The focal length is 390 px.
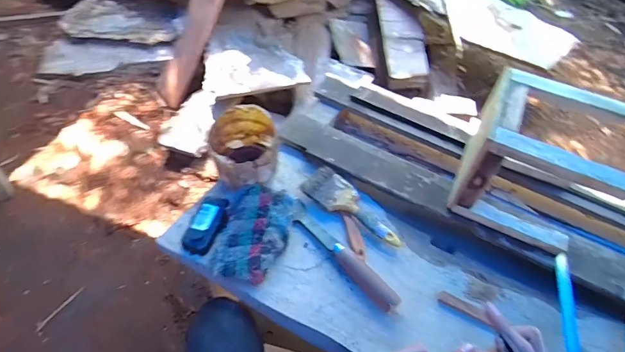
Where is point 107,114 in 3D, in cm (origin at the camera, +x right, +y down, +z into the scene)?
(-89.8, -27.0, 177.6)

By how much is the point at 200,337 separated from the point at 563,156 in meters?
0.59

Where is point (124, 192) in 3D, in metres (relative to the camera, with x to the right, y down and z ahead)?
(-0.707, 0.064, 1.521)

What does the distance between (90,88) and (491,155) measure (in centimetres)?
185.9

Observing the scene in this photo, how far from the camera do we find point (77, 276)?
4.339ft

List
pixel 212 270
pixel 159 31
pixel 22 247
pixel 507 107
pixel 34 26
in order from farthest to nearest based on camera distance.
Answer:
1. pixel 34 26
2. pixel 159 31
3. pixel 22 247
4. pixel 212 270
5. pixel 507 107

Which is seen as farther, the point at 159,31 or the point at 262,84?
the point at 159,31

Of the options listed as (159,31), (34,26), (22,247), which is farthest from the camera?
(34,26)

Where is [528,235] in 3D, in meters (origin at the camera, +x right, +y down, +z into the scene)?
(0.366, 0.101, 0.640)

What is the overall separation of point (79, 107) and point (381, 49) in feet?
4.75

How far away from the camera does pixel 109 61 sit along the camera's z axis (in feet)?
6.17

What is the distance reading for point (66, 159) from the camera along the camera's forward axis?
1.64m

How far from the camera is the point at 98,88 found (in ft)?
6.12

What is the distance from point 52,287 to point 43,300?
0.143 feet

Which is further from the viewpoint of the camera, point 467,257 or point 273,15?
point 273,15

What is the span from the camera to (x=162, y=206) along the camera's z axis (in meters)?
1.49

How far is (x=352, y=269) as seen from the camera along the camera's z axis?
25.49 inches

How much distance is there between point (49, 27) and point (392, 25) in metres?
1.72

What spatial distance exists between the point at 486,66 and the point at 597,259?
1487 mm

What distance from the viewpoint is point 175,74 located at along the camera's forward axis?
180.3 cm

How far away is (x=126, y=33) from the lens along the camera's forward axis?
6.116ft

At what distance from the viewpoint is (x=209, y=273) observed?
64.4 centimetres
